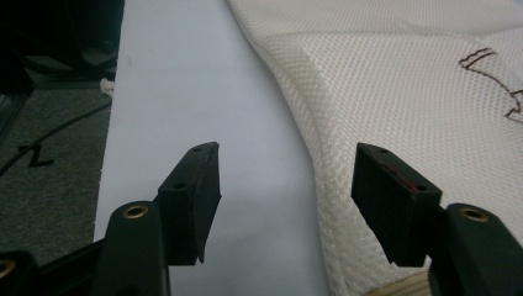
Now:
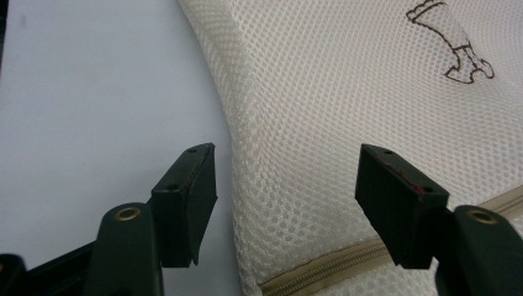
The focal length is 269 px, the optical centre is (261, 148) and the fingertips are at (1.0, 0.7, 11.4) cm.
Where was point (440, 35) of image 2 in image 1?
[496, 80]
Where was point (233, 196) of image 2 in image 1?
[321, 212]
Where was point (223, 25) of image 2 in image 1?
[303, 64]
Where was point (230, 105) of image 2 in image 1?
[310, 130]
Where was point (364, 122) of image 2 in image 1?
[432, 155]
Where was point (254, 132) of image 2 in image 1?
[341, 153]
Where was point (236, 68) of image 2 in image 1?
[318, 99]
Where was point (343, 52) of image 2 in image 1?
[404, 92]
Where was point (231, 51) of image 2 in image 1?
[311, 84]
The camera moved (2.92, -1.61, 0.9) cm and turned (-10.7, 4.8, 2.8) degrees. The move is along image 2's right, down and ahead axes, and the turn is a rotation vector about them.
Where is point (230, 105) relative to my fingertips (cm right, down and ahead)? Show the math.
Same point in image 1: (310, 130)
Lens distortion: small
Corrected for the turn = (310, 130) rotated by (10.7, -4.8, -2.8) degrees = (286, 77)
Disparity in x = 286 − 230 = 56 px
Pixels from centre = 286 − 261 = 25 px
Depth = (focal length × move right − pixels from centre × move ahead) ÷ disparity = (269 × 2.92 − 25 × 0.9) ÷ 56 = (785.48 − 22.5) ÷ 56 = 762.98 ÷ 56 = 13.6 cm
Right of the camera = (x − centre x) × depth ÷ focal length = (230 − 261) × 13.6 ÷ 269 = -1.6 cm
Down from the camera = (y − centre y) × depth ÷ focal length = (105 − 148) × 13.6 ÷ 269 = -2.2 cm
From the fingertips = (right, down, depth) − fingertips = (-1.6, -2.2, 13.6) − (1.0, 0.7, 11.4) = (-2.6, -2.9, 2.2) cm
Between the fingers? no
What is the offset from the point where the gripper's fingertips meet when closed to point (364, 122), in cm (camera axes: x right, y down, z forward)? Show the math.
Same point in image 1: (432, 155)
Lens distortion: small
Corrected for the turn = (432, 155) rotated by (10.7, -4.8, -2.8) degrees = (403, 98)
Disparity in x = 403 − 364 = 39 px
Pixels from centre = 403 − 261 = 142 px
Depth = (focal length × move right − pixels from centre × move ahead) ÷ disparity = (269 × 2.92 − 142 × 0.9) ÷ 39 = (785.48 − 127.8) ÷ 39 = 657.68 ÷ 39 = 16.9 cm
Right of the camera = (x − centre x) × depth ÷ focal length = (364 − 261) × 16.9 ÷ 269 = 6.5 cm
Down from the camera = (y − centre y) × depth ÷ focal length = (122 − 148) × 16.9 ÷ 269 = -1.6 cm
From the fingertips = (right, down, depth) − fingertips = (6.5, -1.6, 16.9) − (1.0, 0.7, 11.4) = (5.5, -2.3, 5.5) cm
Between the fingers? no
